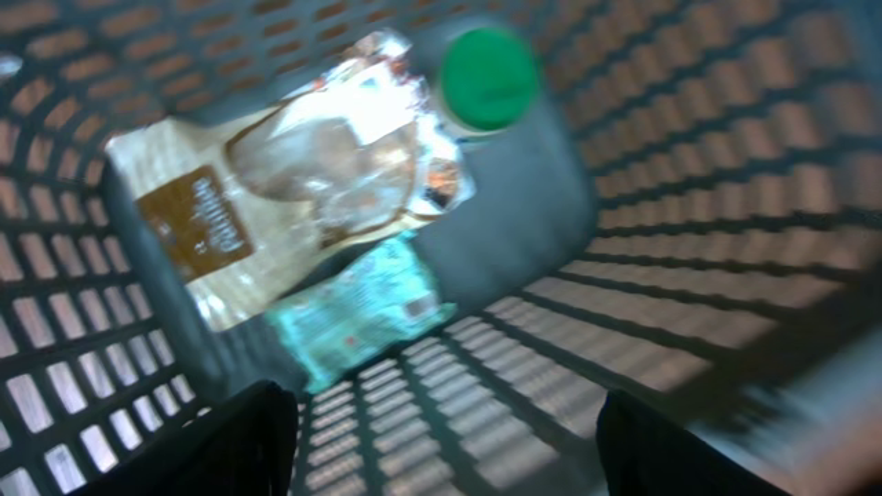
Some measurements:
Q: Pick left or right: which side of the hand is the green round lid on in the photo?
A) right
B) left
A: A)
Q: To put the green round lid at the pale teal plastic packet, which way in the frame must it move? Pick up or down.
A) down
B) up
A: A)
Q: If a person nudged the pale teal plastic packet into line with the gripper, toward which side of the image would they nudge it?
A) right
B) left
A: A)
